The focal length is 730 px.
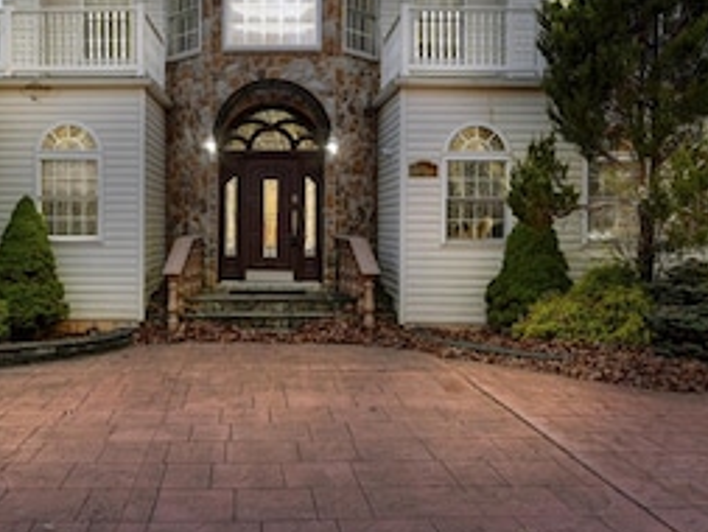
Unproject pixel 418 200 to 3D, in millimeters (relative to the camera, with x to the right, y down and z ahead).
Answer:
(863, -1029, 11162)

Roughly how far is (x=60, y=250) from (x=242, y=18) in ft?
16.9

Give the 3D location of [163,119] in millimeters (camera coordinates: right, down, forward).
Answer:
(-3408, -2609, 12255)

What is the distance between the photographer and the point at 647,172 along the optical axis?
32.9 feet

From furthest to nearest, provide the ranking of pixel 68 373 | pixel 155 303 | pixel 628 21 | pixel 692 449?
pixel 155 303, pixel 628 21, pixel 68 373, pixel 692 449

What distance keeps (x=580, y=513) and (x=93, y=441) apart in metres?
3.39

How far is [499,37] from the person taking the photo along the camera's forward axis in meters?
11.4

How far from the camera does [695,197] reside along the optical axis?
31.0 ft

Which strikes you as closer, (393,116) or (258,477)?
(258,477)

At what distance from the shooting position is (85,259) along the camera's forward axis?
34.4 feet

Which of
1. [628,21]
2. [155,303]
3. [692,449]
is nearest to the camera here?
[692,449]

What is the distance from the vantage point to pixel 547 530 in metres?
4.16

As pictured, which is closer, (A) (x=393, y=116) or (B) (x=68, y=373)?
(B) (x=68, y=373)

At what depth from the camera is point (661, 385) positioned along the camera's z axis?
8131 millimetres

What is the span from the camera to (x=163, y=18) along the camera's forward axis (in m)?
12.5

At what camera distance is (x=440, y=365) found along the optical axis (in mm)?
8867

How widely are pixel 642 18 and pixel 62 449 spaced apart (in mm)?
8497

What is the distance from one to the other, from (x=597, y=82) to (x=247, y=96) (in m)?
5.68

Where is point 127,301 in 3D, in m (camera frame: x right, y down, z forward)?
(-3.48, 0.51, 10.57)

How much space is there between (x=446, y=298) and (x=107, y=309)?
5.11 m

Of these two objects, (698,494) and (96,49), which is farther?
(96,49)

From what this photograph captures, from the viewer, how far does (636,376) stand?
8.38 m

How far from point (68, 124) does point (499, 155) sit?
6.54 m
